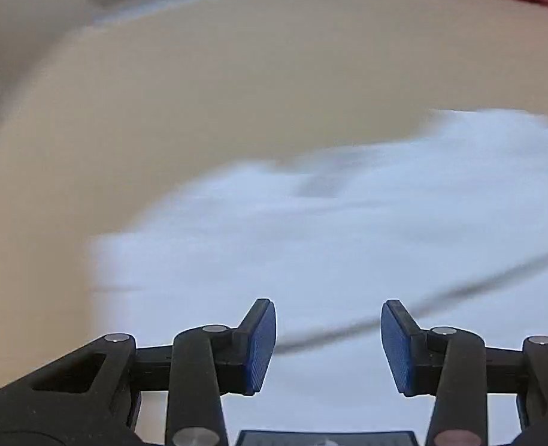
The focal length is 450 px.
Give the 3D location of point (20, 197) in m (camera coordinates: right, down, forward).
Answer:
(-0.301, -0.026, 0.471)

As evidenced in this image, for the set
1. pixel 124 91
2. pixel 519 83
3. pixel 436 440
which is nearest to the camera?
pixel 436 440

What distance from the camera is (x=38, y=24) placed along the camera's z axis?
1.679m

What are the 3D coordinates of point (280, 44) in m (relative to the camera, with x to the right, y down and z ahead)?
(0.005, -0.284, 0.687)

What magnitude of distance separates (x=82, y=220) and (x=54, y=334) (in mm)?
137

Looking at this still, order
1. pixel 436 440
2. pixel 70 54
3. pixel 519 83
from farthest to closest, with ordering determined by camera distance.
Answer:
pixel 70 54, pixel 519 83, pixel 436 440

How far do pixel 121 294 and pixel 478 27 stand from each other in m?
0.660

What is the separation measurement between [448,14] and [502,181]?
53.2 cm

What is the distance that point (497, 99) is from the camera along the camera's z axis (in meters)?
0.446

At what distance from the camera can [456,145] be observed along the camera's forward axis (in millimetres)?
385

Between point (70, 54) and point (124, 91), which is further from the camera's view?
point (70, 54)

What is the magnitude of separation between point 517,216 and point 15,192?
0.526 metres

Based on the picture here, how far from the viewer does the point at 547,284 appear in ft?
0.816

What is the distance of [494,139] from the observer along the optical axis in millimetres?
379

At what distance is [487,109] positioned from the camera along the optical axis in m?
0.428

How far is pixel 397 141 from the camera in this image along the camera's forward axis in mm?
408

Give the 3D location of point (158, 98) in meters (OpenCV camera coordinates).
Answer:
(-0.165, -0.170, 0.602)

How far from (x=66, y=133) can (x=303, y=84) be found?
33.5cm

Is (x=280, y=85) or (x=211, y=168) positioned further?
(x=280, y=85)

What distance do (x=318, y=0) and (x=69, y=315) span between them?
2.728 ft

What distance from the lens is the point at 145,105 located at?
0.595 metres

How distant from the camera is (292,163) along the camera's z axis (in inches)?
16.18

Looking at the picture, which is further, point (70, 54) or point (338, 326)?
point (70, 54)
